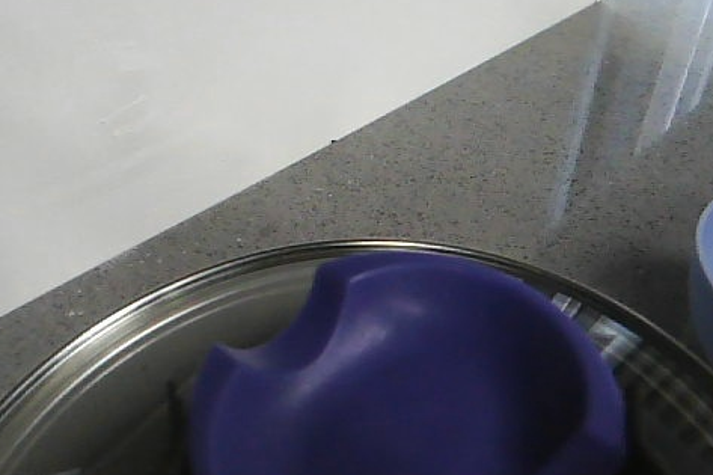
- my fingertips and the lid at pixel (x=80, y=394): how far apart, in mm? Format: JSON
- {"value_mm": 90}
